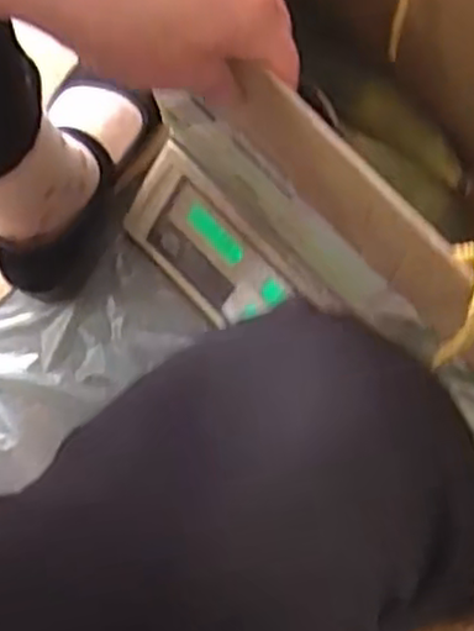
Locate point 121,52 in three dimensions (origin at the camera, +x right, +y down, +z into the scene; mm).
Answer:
(-40, -93, 300)

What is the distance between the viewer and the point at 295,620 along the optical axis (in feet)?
0.887

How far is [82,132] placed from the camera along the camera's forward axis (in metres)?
0.654

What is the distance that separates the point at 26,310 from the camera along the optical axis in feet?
2.342

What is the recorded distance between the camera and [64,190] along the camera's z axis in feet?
2.021

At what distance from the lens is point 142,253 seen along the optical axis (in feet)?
2.320

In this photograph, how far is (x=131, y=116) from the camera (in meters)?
0.674

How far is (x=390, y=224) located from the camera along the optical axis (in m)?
0.333

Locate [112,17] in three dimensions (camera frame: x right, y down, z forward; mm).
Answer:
(-41, -102, 289)

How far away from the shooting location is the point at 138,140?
69.5cm

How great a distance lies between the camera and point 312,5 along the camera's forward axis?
56.6cm
